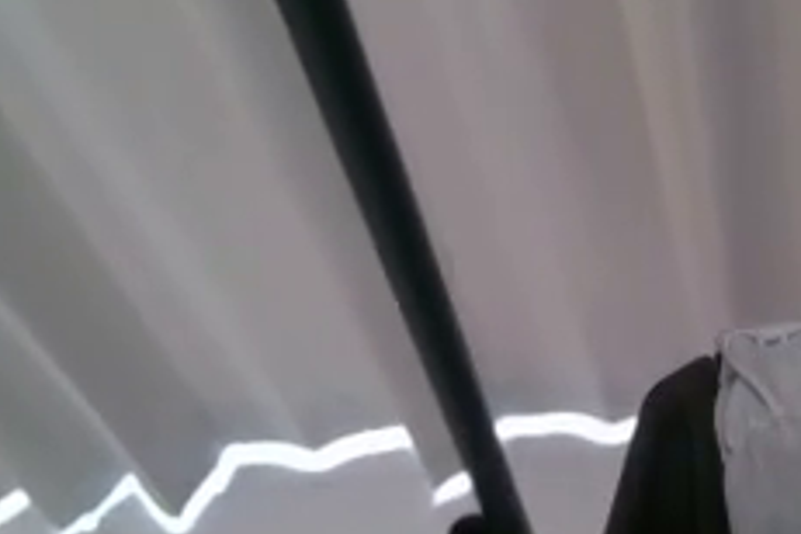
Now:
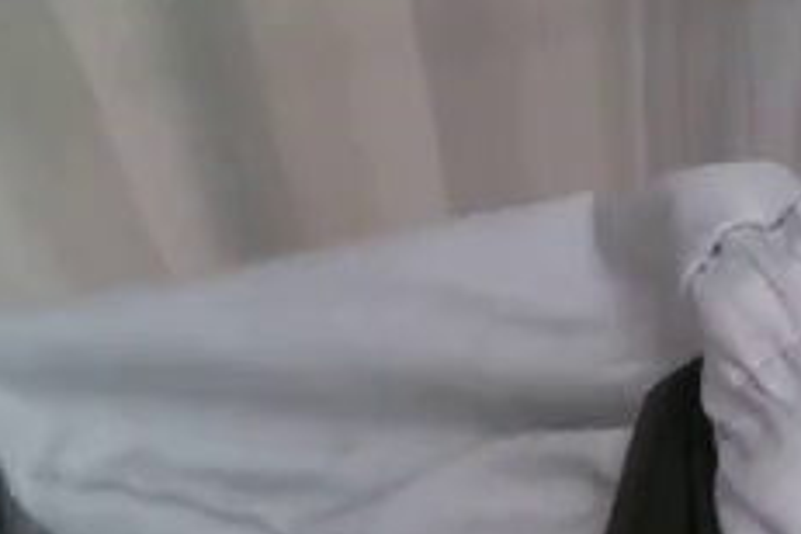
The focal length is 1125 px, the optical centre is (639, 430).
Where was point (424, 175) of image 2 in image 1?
out of view
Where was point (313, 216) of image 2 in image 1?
[790, 24]
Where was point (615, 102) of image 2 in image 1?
out of view
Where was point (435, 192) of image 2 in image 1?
out of view
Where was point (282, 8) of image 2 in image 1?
out of view
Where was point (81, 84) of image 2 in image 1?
out of view
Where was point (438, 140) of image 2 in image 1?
out of view
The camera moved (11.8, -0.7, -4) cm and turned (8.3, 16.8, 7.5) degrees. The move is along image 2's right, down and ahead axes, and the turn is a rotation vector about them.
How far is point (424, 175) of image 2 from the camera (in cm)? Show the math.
In image 1: out of view, so can't triangulate
Depth by eye ≈ 117.1 cm
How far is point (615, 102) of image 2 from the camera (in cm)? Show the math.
In image 1: out of view, so can't triangulate
Depth by eye ≈ 117.1 cm
